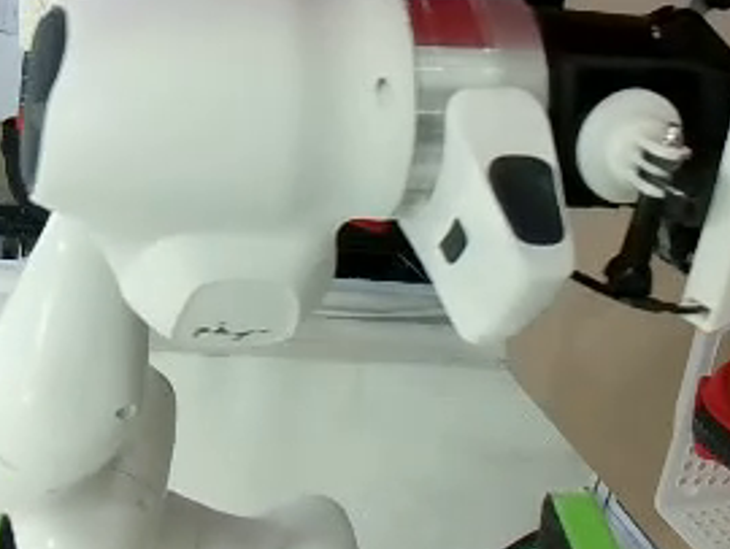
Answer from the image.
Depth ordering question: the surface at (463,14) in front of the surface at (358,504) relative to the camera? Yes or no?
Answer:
yes
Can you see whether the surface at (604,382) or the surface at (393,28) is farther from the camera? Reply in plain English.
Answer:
The surface at (604,382) is farther.
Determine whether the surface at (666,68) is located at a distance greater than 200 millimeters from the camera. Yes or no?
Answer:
yes
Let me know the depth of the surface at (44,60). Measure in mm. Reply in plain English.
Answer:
That's 301 millimeters.
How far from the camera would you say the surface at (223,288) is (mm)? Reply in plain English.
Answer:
It's 355 millimeters away.
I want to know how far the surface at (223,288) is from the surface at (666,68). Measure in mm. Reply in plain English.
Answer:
My estimate is 177 millimeters.
